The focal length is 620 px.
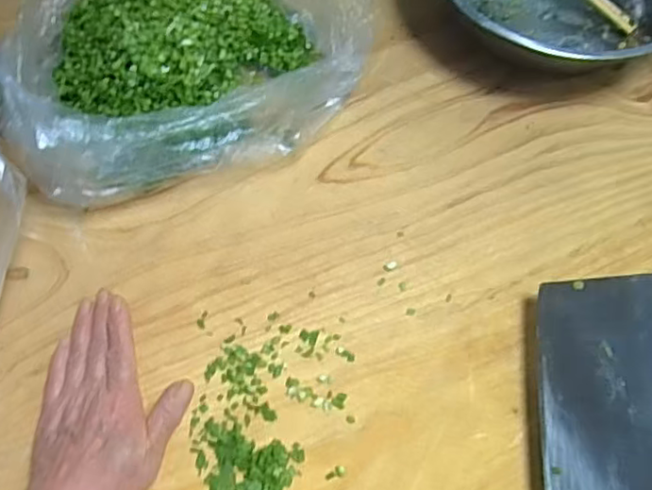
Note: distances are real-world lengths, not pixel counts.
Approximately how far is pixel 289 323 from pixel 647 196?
305 millimetres

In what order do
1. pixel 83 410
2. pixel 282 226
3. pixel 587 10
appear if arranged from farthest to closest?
pixel 587 10
pixel 282 226
pixel 83 410

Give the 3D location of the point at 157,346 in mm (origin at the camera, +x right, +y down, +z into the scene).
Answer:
(-122, 73, 438)

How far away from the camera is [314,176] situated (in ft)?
1.664

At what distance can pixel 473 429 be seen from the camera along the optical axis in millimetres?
428

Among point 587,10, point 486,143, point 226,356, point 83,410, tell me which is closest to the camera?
point 83,410

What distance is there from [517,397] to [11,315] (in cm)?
36.6

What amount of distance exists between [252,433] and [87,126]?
0.780 feet

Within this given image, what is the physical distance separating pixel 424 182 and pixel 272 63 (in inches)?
6.57

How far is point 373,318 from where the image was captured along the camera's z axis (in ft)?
1.510

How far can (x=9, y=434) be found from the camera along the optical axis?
40.4cm

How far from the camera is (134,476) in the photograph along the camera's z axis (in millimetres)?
368

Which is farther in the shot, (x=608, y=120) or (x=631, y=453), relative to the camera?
(x=608, y=120)

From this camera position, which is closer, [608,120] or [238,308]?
[238,308]

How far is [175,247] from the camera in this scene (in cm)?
47.3

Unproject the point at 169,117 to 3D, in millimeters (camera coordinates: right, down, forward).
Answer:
(-112, -91, 428)

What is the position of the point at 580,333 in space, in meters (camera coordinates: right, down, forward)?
(0.165, 0.058, 0.429)

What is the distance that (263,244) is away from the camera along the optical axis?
47.9cm

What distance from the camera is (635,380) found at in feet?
1.324

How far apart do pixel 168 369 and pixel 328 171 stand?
0.666 feet

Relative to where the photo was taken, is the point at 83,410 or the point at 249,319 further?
the point at 249,319

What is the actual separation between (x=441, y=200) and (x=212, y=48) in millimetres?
229

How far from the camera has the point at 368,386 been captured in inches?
17.23
